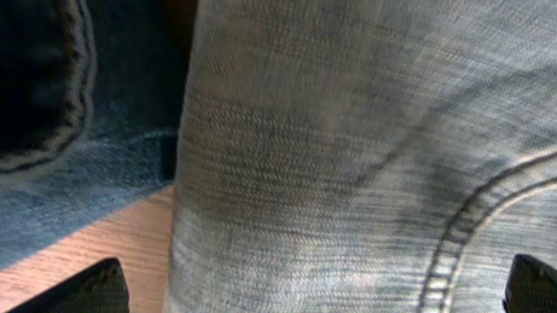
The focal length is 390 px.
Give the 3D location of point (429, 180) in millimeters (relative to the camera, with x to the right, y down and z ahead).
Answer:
(37, 6, 93)

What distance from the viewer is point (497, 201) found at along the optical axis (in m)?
0.094

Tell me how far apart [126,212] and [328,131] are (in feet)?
0.270

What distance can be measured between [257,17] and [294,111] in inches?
0.81

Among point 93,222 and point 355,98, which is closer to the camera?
point 355,98

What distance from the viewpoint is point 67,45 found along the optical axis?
7.5 cm

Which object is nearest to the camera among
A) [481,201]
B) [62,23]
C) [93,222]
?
[62,23]

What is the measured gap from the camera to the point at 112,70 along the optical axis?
0.276 feet

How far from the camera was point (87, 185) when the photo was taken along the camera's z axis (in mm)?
105

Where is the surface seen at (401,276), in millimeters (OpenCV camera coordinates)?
(32, 31, 99)

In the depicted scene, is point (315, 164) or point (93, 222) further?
point (93, 222)

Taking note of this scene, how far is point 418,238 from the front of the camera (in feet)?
0.320

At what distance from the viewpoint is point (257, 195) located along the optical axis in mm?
89

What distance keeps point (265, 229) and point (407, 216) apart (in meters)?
0.035

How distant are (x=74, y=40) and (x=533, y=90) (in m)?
0.096

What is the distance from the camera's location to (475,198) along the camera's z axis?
9.5cm

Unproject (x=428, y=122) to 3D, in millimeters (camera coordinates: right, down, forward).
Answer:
(35, -8, 88)

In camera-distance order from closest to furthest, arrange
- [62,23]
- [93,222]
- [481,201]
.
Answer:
[62,23] → [481,201] → [93,222]

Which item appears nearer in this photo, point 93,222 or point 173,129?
point 173,129

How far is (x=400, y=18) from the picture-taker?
3.12 inches

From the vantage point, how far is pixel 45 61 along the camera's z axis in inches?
2.94

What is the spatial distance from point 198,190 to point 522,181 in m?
0.078
